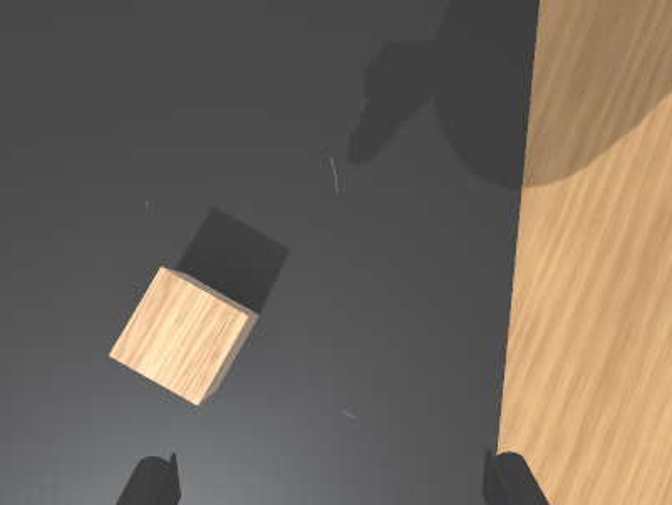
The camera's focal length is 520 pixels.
Let me know the depth of the cube near column 183, row 336. No need to be exact.
=> 217 millimeters
I'm checking: the spot at pixel column 217, row 52 further than 200 millimeters from the camera?
=> yes
Estimate depth: the spot at pixel column 377, row 31. No need to be exact.
=> 281 millimeters
Is the gap between the camera and the spot at pixel column 594, row 353 smaller than 450 millimeters?
=> yes
distance the cube near column 183, row 336 and the spot at pixel column 377, row 31
No need to be exact.
=> 187 millimeters
The spot at pixel column 538, row 247 is how far from the camera? No need to be exact.
=> 274 millimeters
